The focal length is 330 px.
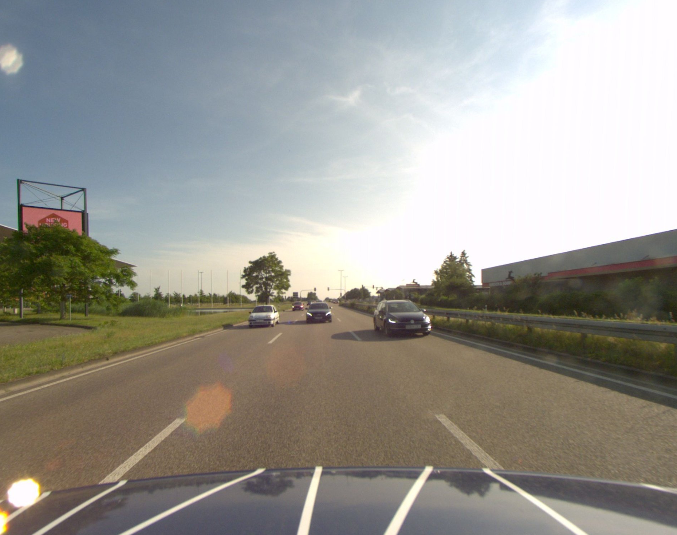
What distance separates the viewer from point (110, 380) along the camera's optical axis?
22.7ft

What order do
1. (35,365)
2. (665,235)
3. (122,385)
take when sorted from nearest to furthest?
1. (122,385)
2. (35,365)
3. (665,235)

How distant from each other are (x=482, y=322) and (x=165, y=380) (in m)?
10.4

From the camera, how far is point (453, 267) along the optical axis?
79.6 metres

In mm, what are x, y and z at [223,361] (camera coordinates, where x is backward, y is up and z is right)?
(-9003, -2730, -3353)

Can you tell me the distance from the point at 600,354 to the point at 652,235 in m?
45.7

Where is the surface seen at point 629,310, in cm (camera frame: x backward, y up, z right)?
(-3157, -416, 2669)

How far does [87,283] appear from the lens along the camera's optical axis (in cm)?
2939

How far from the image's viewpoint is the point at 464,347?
34.2 ft

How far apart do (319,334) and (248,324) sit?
10.1m

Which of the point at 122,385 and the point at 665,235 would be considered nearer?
the point at 122,385

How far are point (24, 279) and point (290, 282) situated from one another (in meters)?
51.5

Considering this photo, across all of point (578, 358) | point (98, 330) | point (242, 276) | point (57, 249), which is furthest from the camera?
point (242, 276)

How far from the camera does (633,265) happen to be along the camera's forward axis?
38.1m

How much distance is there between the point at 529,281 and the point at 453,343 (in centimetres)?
4668

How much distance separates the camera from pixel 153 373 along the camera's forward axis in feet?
25.2

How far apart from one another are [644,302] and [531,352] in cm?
3027

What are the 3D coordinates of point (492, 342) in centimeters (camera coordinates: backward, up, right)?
(-1060, -243, 489)

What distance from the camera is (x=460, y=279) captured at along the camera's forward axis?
233ft

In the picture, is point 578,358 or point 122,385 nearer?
point 122,385

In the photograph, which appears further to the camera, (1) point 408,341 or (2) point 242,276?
(2) point 242,276

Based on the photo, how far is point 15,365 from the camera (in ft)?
27.9

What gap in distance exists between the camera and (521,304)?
4808 cm
